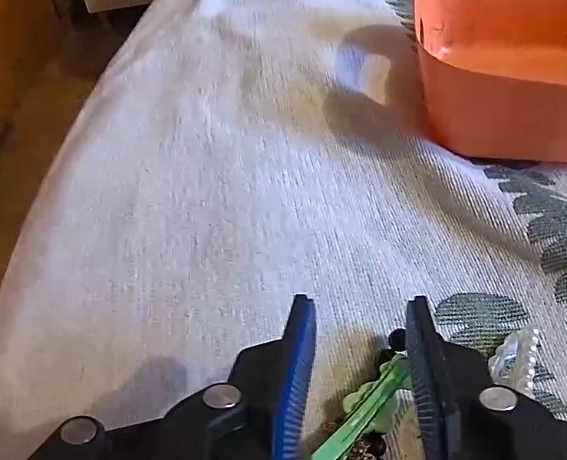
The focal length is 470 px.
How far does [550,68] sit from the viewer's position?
294 millimetres

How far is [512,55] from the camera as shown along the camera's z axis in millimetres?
307

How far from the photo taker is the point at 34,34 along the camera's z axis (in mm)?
1147

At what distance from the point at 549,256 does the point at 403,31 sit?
0.720 ft

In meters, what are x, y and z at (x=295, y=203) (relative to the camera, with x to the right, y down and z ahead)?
(0.006, -0.013, 0.240)

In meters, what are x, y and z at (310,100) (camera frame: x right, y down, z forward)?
(0.016, -0.080, 0.286)

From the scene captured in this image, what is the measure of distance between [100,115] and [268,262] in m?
0.203

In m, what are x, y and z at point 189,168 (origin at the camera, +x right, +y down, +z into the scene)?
(-0.054, -0.034, 0.265)

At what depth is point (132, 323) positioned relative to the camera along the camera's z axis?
0.211 m

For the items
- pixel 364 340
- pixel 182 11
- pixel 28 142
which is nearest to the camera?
pixel 364 340

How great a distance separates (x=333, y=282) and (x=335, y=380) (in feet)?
0.152

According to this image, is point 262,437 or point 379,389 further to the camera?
point 379,389

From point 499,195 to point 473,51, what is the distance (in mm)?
151

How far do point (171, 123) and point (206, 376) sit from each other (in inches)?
6.78

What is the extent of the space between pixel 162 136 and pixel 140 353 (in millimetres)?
144

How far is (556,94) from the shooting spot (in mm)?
192

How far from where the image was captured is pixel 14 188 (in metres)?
0.934

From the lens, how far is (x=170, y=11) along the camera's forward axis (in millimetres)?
440

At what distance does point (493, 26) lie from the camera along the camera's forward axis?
0.299 m

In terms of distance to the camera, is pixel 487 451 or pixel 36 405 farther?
pixel 36 405

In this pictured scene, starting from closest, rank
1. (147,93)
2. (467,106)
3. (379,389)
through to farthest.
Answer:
(379,389) < (467,106) < (147,93)

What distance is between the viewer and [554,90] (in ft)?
0.623

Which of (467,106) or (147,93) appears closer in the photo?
(467,106)
